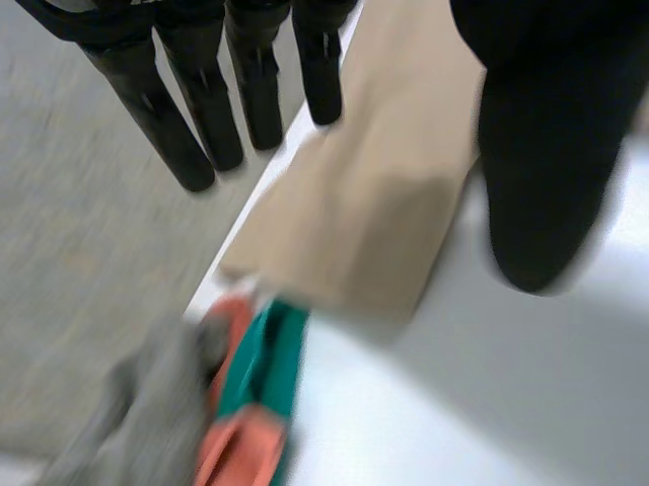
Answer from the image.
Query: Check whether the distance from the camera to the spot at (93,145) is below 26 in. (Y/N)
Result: Y
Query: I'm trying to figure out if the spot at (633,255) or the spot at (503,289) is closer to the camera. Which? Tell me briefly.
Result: The spot at (633,255) is closest.
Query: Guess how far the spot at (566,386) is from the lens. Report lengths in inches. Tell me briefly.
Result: Depth: 5.7 in.
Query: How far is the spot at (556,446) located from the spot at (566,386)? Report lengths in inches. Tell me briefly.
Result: Around 0.8 in, point to point.
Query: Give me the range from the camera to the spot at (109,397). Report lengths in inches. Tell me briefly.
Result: The spot at (109,397) sits about 12.9 in away.
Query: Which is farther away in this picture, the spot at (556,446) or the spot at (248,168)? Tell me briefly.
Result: Looks like the spot at (248,168).
